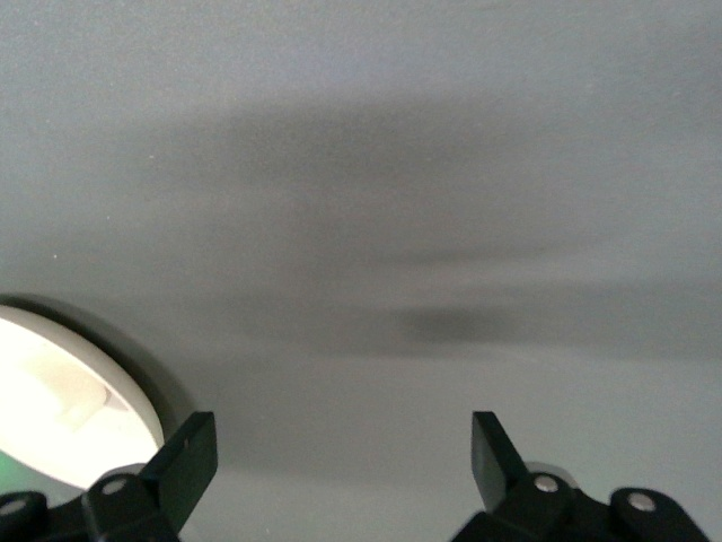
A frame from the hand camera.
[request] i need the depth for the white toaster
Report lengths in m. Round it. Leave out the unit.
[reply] no white toaster in this image
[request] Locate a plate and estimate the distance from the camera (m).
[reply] [38, 378], 0.28 metres
